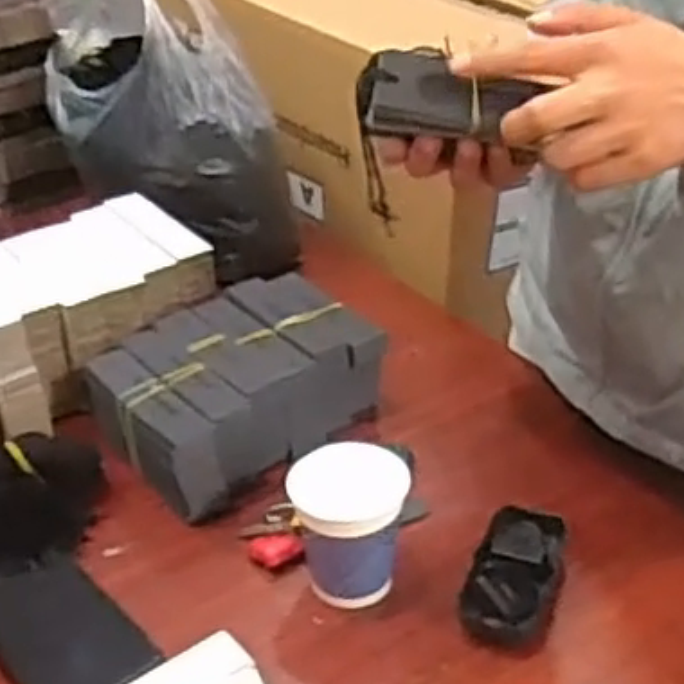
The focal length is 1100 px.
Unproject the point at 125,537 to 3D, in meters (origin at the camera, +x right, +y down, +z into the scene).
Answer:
(-0.152, 0.137, 0.782)

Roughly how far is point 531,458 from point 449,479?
0.070m

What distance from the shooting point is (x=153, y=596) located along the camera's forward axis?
0.725 m

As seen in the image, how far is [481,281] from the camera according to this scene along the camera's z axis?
3.620 feet

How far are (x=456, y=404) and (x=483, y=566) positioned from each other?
22.3 centimetres

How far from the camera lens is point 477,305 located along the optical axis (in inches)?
43.46

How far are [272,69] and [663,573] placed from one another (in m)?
0.675

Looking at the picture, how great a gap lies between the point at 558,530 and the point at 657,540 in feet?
0.253

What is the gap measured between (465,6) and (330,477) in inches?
26.80

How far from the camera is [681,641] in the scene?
689 millimetres

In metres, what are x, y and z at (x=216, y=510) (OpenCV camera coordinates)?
(-0.090, 0.121, 0.796)

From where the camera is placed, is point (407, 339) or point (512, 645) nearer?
point (512, 645)

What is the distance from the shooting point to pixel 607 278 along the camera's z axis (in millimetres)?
746

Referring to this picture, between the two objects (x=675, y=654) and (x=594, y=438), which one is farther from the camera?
(x=594, y=438)

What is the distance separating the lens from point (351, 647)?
2.277 ft

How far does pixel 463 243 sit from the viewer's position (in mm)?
1079

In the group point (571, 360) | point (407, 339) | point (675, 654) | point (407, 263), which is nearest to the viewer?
point (675, 654)

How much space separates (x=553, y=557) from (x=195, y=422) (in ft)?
0.869

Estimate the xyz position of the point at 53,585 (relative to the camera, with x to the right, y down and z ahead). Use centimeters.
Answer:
(-19.1, 16.2, 73.8)

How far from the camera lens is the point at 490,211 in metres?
1.087

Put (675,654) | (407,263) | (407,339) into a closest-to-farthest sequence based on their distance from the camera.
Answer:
(675,654) → (407,339) → (407,263)

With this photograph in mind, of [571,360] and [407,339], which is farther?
[407,339]

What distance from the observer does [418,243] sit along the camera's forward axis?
1.088 meters
